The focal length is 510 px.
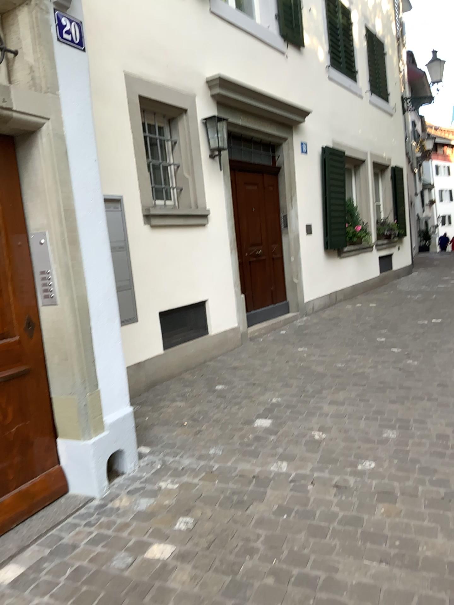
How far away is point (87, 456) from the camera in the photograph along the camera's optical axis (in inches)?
100

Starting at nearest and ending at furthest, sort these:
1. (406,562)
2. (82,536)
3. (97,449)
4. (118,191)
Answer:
(406,562), (82,536), (97,449), (118,191)

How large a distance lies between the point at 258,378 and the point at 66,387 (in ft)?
7.19

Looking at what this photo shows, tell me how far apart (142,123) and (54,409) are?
2.94 m

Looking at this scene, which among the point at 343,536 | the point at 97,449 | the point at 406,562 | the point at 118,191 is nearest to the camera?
the point at 406,562

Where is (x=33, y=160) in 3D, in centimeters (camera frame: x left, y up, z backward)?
(91, 64, -238)

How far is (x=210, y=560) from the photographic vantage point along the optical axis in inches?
78.7

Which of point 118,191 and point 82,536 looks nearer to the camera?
point 82,536

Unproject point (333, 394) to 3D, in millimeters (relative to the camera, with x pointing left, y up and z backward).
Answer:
(-826, -759, -3881)

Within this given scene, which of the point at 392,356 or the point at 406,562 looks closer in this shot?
the point at 406,562

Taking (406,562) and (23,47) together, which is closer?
(406,562)

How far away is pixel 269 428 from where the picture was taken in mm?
3318

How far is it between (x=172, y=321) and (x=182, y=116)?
6.65ft

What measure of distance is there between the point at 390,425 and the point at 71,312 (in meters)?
2.09

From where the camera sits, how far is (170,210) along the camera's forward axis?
4.66 m

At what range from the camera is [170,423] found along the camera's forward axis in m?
3.54

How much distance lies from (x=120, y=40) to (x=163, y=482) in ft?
11.4

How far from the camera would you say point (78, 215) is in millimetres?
2590

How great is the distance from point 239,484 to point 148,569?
73cm

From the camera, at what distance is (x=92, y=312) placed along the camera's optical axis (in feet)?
8.66

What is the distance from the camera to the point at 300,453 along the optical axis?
9.55 feet

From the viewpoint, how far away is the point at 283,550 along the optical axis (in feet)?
6.66

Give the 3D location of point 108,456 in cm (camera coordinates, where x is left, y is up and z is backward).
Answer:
(65, -89, -282)
